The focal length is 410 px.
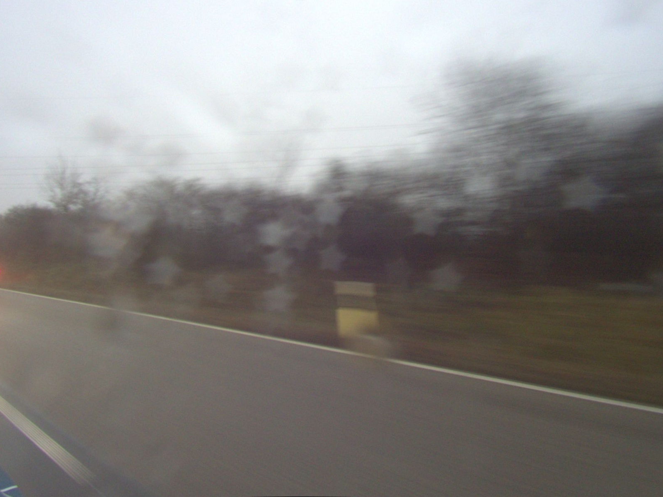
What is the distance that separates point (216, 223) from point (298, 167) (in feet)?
15.4

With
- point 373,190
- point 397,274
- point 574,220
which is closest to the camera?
point 574,220

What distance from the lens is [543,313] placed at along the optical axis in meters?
7.78

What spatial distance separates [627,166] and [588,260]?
1959mm

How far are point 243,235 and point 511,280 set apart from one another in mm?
10369

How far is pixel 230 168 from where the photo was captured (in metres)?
15.8

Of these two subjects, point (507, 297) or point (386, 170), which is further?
point (386, 170)

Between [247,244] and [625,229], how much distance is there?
414 inches

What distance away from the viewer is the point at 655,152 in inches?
329

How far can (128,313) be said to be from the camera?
1008 cm

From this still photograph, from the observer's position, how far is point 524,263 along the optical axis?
9.42m

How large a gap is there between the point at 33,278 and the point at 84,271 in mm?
6323

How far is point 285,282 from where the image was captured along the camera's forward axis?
40.3ft

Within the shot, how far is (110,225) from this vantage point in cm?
2307

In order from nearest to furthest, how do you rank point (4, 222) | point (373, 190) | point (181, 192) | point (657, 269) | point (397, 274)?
point (657, 269), point (397, 274), point (373, 190), point (181, 192), point (4, 222)

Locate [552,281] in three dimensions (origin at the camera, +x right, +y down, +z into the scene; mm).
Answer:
(4375, 631, 8564)

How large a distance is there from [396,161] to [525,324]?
682cm

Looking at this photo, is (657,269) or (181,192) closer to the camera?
(657,269)

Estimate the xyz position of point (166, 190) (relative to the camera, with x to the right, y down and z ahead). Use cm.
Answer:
(-856, -291, 2089)

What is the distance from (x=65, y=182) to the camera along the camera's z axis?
2547cm

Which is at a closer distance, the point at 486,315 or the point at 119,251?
the point at 486,315

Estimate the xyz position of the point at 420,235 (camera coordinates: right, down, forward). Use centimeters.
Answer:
(231, -34, 1101)

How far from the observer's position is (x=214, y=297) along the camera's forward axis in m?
13.1
